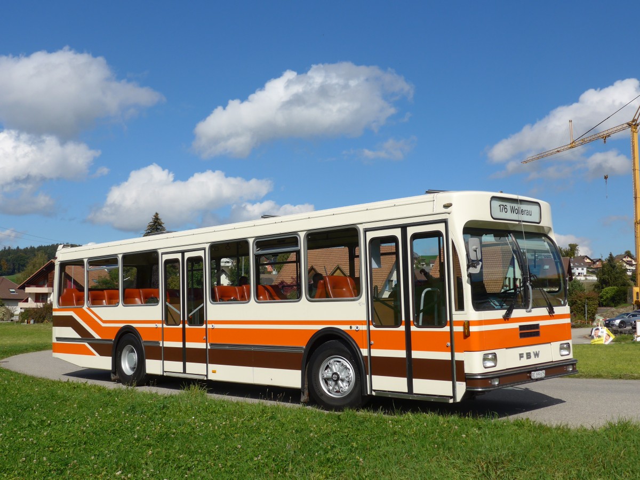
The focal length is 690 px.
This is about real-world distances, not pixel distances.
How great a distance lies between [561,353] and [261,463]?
5.06 m

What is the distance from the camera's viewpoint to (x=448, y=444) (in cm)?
656

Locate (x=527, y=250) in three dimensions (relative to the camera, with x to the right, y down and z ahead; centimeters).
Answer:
(283, 15, 945)

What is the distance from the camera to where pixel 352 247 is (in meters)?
10.0

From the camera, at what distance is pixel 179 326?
42.9ft

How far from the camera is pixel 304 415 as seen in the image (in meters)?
8.52

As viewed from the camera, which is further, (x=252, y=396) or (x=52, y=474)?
(x=252, y=396)

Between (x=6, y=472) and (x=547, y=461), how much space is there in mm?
4872

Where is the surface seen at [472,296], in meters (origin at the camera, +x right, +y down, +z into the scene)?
(1.86, 0.69, 8.46)

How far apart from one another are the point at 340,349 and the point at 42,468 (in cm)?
455

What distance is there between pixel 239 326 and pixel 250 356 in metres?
0.56

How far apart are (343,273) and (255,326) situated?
215 cm

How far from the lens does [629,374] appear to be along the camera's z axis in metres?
13.6

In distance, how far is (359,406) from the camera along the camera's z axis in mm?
9594

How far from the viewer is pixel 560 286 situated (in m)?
9.83

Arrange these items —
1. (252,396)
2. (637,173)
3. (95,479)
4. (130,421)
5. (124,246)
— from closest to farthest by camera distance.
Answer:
(95,479) < (130,421) < (252,396) < (124,246) < (637,173)

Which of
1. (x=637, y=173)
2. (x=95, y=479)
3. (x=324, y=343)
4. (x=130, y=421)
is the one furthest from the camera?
(x=637, y=173)

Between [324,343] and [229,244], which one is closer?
[324,343]

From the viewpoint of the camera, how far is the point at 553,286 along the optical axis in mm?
9680

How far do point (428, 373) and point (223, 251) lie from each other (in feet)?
16.4

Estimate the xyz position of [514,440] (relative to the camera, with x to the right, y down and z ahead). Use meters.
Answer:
(1.82, 1.88, 6.48)

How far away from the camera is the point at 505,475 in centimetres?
555

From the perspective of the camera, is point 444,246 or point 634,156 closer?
point 444,246
